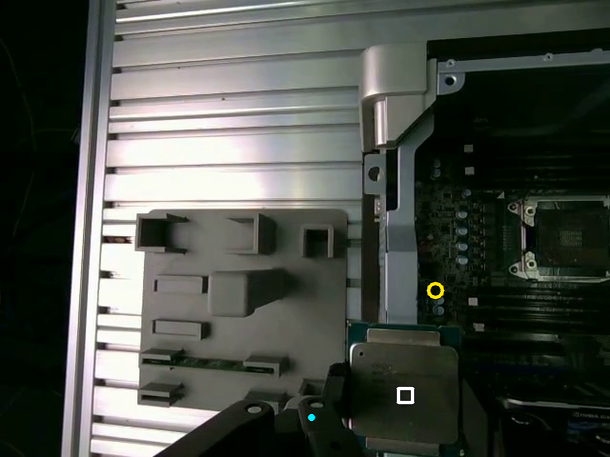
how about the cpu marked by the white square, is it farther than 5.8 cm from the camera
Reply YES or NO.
YES

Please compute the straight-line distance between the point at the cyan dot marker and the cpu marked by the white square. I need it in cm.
~5.1 cm

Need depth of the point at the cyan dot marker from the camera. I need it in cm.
~10.1 cm

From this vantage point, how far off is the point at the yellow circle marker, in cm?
~32.9 cm

